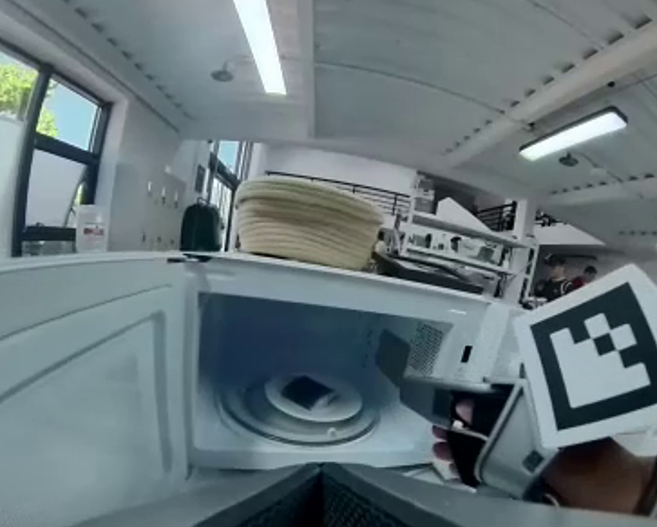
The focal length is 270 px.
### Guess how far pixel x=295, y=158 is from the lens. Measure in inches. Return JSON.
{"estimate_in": 180}

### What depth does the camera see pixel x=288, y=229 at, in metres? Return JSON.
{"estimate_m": 0.33}

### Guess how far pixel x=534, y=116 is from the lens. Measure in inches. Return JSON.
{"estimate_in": 86}

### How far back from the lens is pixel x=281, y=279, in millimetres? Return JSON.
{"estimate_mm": 243}

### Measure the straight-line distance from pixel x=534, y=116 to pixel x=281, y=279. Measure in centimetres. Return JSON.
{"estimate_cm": 309}

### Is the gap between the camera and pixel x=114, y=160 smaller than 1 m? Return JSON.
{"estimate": false}

